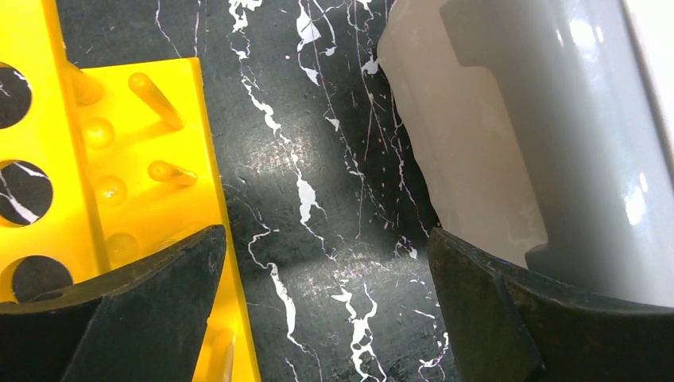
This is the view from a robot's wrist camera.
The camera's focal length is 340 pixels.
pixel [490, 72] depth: 0.11 m
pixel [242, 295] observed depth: 0.21 m
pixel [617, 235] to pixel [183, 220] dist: 0.19 m
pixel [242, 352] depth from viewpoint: 0.20 m
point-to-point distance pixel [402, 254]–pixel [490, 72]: 0.15 m
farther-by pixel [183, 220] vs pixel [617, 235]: 0.10 m
